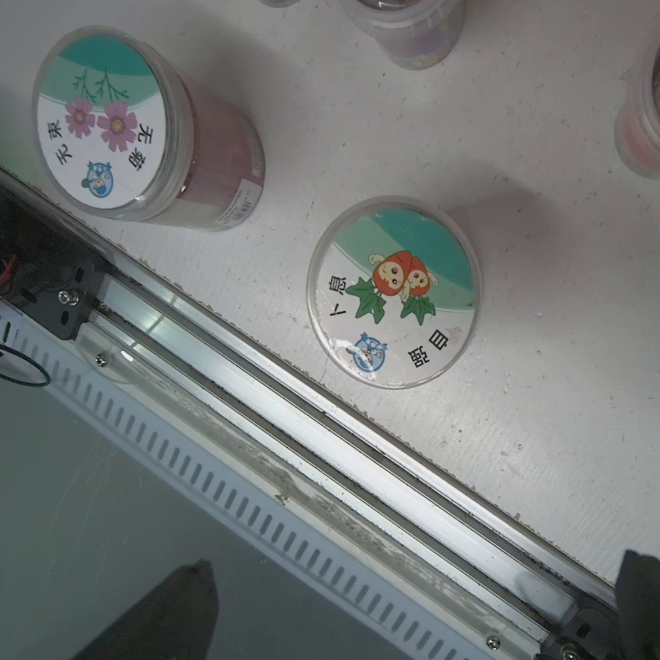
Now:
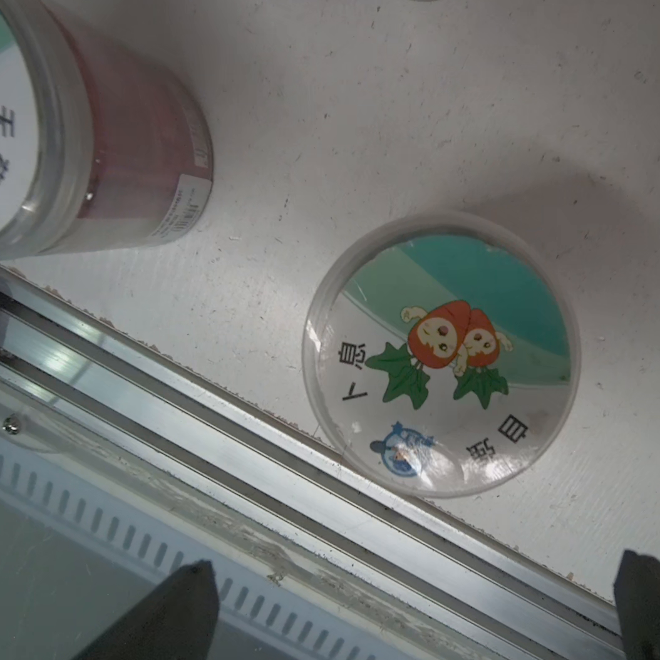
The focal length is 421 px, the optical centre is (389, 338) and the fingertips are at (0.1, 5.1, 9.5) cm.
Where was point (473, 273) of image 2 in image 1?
[414, 234]
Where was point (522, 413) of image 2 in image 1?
[444, 329]
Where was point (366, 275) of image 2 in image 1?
[348, 233]
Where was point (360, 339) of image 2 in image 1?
[343, 274]
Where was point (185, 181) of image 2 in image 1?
[244, 184]
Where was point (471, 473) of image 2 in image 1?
[411, 370]
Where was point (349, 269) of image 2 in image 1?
[337, 229]
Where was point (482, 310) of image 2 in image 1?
[419, 257]
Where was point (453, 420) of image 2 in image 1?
[400, 332]
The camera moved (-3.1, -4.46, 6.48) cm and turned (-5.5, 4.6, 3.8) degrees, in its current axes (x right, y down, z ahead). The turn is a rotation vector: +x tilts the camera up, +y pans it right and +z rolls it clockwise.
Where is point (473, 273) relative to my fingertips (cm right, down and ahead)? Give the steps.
Match in image 1: (414, 234)
Lens distortion: small
Corrected for the turn = (414, 234) rotated by (5.5, -4.6, -3.8) degrees = (372, 190)
Parallax in x = 372 - 473 = -101 px
Pixels from centre = 372 - 389 = -17 px
Depth = (focal length * move right - pixels from centre * move ahead) / parallax = (421 * (-3.1) - (-17) * 6.48) / (-101) = (-1305.1 - (-110.16)) / (-101) = -1194.94 / (-101) = 11.8 cm
Right of the camera = (x - centre x) * depth / focal length = (473 - 389) * 11.8 / 421 = 2.4 cm
Down from the camera = (y - centre y) * depth / focal length = (273 - 338) * 11.8 / 421 = -1.8 cm
From the fingertips = (right, down, depth) - fingertips = (2.4, -1.8, 11.8) - (0.1, 5.1, 9.5) = (2.3, -6.9, 2.3) cm
If I closed now, would that point be between the fingertips? no
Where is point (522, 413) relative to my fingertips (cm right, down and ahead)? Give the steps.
Match in image 1: (444, 329)
Lens distortion: small
Corrected for the turn = (444, 329) rotated by (5.5, -4.6, -3.8) degrees = (408, 286)
Parallax in y = 286 - 413 = -127 px
Pixels from centre = 286 - 338 = -52 px
Depth = (focal length * move down - pixels from centre * move ahead) / parallax = (421 * (-4.46) - (-52) * 6.48) / (-127) = (-1877.66 - (-336.96)) / (-127) = -1540.7 / (-127) = 12.1 cm
Right of the camera ~ 3.8 cm
Down from the camera ~ 2.0 cm
From the fingertips = (right, down, depth) - fingertips = (3.8, 2.0, 12.1) - (0.1, 5.1, 9.5) = (3.7, -3.1, 2.6) cm
If I closed now, would that point be between the fingertips? no
